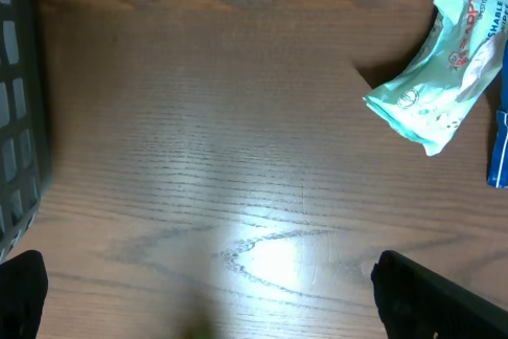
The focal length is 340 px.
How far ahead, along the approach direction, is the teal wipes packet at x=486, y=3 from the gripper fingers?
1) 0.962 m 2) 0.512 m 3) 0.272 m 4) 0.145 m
4
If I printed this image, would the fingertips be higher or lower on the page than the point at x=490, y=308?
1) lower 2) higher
2
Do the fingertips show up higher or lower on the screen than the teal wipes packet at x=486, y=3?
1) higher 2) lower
2
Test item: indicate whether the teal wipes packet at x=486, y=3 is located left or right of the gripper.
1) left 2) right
2
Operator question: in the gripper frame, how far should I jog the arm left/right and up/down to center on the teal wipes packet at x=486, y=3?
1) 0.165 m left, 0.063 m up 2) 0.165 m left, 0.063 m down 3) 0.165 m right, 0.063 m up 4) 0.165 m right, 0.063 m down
3
